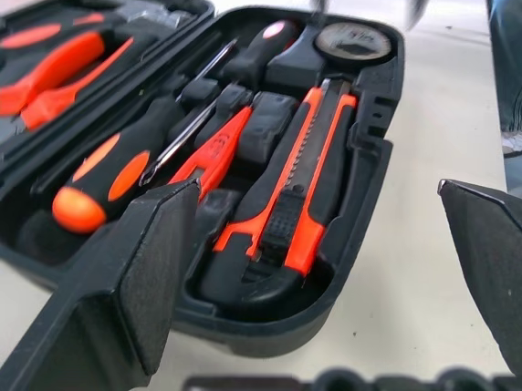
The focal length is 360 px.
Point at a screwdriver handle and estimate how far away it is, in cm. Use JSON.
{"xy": [102, 186], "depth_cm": 15.3}
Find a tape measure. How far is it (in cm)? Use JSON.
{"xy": [349, 44], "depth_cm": 24.4}
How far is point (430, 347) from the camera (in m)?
0.126
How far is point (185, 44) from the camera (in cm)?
23.9
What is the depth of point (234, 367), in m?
0.126
